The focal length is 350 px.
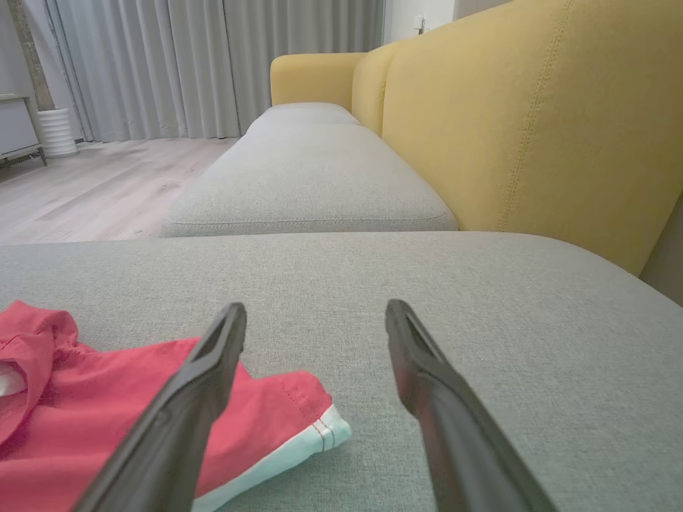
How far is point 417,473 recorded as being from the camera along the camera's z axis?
0.17 meters

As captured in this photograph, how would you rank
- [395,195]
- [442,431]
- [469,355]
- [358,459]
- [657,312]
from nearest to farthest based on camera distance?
[442,431] < [358,459] < [469,355] < [657,312] < [395,195]

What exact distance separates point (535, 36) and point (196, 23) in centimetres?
352.2

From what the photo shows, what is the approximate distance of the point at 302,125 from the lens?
144.0cm

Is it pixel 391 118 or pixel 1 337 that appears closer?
pixel 1 337

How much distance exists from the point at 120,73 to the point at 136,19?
488 millimetres

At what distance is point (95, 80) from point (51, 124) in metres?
0.83

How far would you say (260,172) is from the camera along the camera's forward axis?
762 millimetres

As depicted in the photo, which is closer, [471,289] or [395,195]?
[471,289]

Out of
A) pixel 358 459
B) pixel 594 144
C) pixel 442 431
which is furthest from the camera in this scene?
pixel 594 144

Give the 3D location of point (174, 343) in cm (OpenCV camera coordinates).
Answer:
(-11.0, 5.7, 21.9)

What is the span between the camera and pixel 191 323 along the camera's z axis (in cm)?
25.9

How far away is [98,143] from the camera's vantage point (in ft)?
10.92

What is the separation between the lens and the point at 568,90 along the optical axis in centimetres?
51.6

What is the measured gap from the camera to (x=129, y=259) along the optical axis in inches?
14.35

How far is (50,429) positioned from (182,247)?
26.6cm

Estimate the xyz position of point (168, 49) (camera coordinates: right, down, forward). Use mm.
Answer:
(-1585, -1904, 3206)

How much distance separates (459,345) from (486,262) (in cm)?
15.6

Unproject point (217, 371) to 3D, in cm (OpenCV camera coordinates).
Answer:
(-2.9, 2.7, 7.9)

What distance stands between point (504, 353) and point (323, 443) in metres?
0.15

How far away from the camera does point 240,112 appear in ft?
11.47

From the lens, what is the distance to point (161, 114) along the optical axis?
11.198 feet

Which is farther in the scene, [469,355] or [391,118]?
[391,118]
